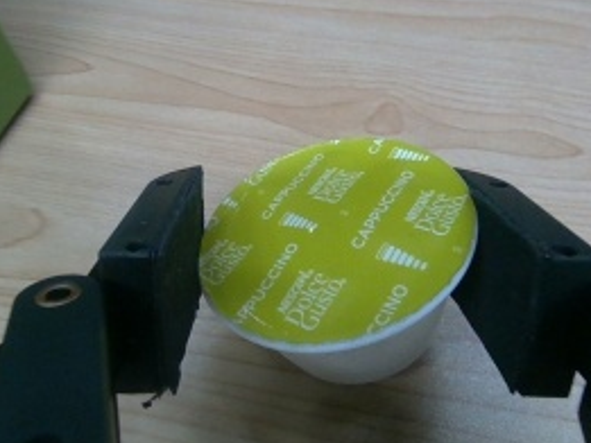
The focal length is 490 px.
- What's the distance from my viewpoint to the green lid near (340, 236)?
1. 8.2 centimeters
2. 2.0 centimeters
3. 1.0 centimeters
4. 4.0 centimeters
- 1
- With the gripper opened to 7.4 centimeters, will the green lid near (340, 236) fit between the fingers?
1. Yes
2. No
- 1
